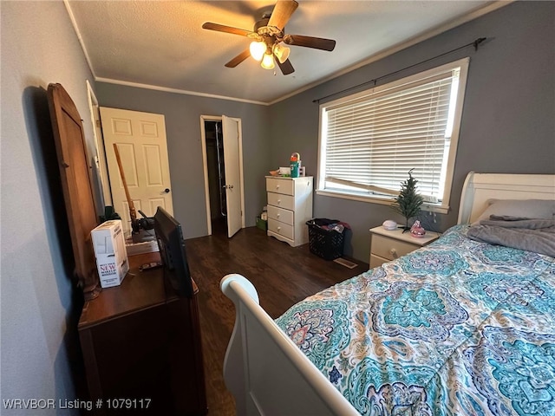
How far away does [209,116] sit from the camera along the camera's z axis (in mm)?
3756

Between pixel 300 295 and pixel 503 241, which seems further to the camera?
pixel 300 295

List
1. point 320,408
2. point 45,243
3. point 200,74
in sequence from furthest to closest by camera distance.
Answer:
point 200,74 → point 45,243 → point 320,408

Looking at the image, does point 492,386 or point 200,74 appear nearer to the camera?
point 492,386

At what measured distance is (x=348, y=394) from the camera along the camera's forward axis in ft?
1.73

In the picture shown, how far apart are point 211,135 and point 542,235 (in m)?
5.02

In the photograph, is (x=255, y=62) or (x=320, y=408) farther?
(x=255, y=62)

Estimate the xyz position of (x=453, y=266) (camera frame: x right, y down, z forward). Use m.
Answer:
(0.92, 0.31, 1.16)

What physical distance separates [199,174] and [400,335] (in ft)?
12.2

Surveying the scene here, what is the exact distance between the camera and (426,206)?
7.26 feet

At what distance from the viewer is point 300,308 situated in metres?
0.84

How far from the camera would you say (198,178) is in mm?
3824

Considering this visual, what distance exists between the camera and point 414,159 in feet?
7.54

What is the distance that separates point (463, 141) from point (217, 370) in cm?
263

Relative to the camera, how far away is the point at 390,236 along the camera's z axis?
2133mm

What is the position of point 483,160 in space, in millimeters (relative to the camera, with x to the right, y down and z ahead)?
(1702, -391, 1829)

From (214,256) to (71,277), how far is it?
2.11 m

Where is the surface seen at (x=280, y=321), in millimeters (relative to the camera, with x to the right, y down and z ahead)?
(11, 425, 831)

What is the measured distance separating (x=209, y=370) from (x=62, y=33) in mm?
2309

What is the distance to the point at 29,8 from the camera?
86 centimetres

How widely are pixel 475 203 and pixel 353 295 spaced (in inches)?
66.9

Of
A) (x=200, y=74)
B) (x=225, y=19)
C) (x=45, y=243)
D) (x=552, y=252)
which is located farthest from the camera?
(x=200, y=74)

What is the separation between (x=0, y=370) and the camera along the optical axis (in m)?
0.47
